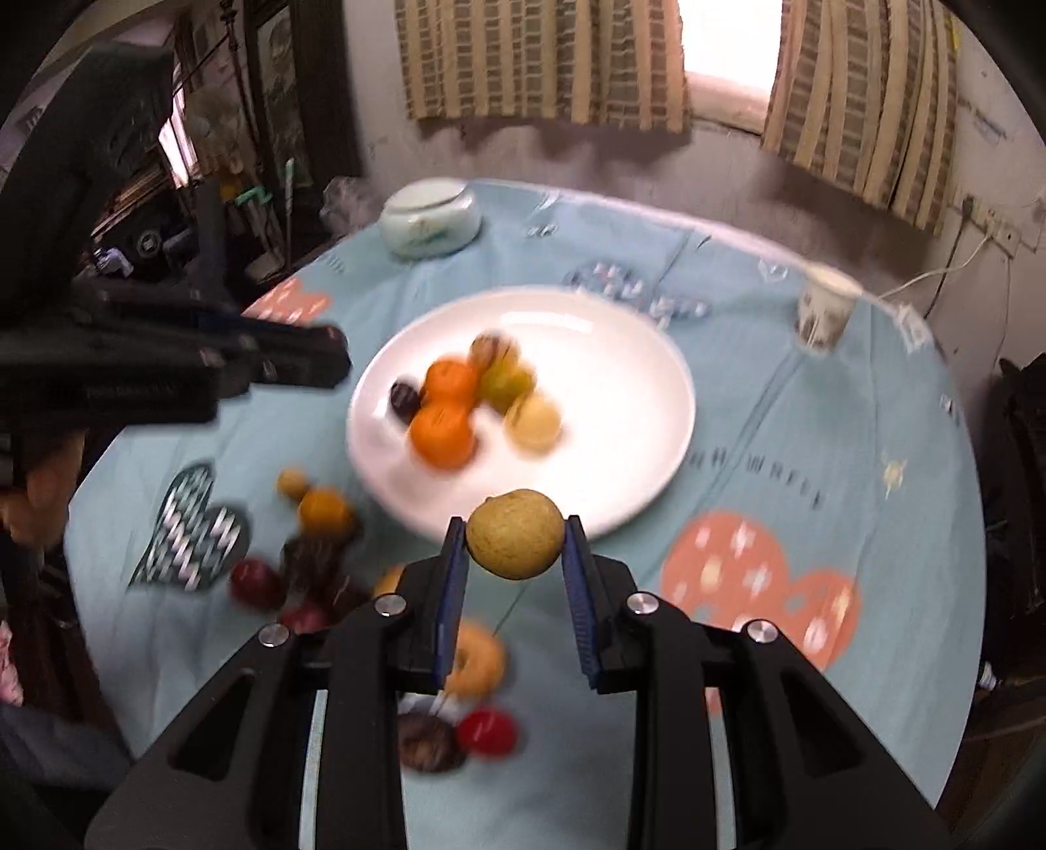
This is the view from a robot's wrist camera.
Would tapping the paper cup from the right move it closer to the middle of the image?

yes

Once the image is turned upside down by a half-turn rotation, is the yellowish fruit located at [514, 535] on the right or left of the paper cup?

right

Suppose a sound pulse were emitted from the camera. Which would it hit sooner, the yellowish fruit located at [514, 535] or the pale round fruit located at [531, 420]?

the yellowish fruit

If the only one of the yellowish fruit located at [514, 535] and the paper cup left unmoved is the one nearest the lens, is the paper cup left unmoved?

no

